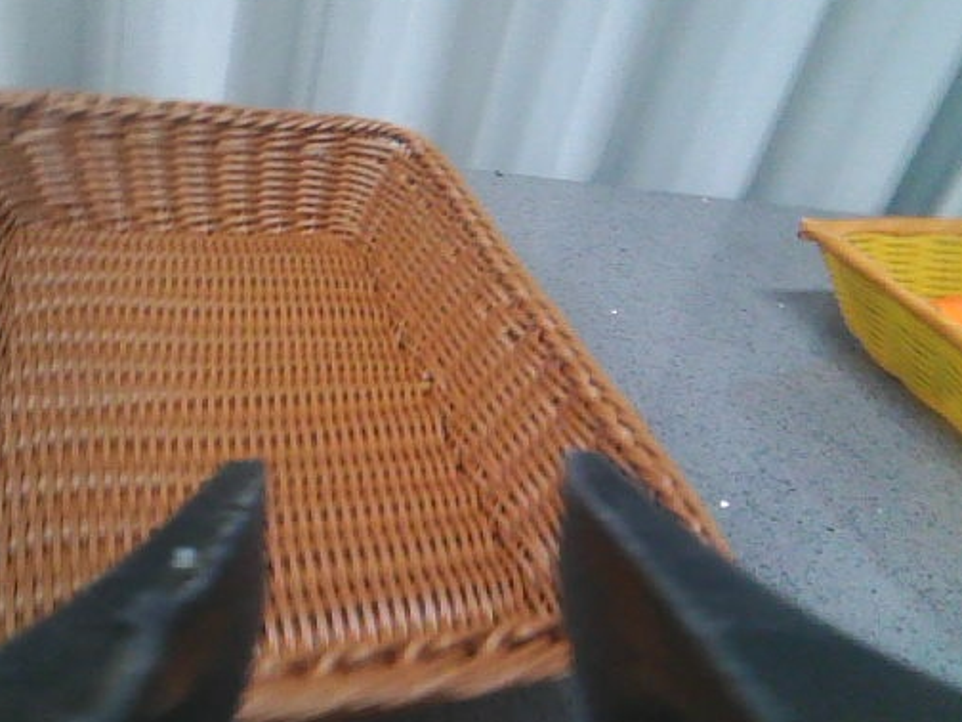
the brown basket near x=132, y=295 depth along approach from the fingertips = 11.3 inches
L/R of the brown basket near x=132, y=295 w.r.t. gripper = left
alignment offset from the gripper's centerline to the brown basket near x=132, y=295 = left 4.6 inches / down 2.7 inches
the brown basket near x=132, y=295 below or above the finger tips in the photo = above
